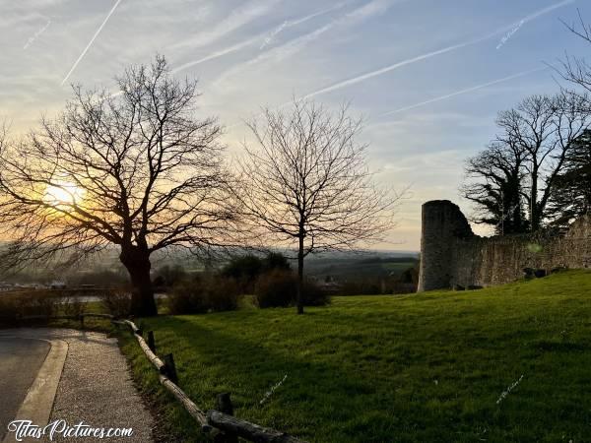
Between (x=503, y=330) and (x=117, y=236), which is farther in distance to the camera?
(x=117, y=236)

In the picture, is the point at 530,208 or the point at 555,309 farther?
the point at 530,208

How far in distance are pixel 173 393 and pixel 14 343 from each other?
42.6ft

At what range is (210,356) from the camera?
37.8ft

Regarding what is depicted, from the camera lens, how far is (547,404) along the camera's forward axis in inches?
270

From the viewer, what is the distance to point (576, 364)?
8.44m

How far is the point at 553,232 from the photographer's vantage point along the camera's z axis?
25.5 metres

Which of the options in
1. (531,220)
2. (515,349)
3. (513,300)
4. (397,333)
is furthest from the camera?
(531,220)

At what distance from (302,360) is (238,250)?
45.8ft

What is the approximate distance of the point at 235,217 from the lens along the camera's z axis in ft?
79.4

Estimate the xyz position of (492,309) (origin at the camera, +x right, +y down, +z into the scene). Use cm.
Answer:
(536, 241, 1400)

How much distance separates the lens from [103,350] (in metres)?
15.6

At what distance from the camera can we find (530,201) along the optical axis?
138ft

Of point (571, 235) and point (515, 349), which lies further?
point (571, 235)

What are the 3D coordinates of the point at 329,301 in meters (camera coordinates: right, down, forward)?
(1.65, 3.89, 24.83)

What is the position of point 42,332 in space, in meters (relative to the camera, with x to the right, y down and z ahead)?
(-10.88, 4.77, 22.08)

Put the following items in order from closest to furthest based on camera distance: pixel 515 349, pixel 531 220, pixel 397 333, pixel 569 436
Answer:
1. pixel 569 436
2. pixel 515 349
3. pixel 397 333
4. pixel 531 220

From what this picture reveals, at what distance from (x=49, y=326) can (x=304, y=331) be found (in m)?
16.7

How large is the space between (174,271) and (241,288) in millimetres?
19115

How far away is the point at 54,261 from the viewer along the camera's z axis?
23.0 meters

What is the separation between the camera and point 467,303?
53.4ft

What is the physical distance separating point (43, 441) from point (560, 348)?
28.6 ft

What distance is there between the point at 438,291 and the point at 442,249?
337 inches
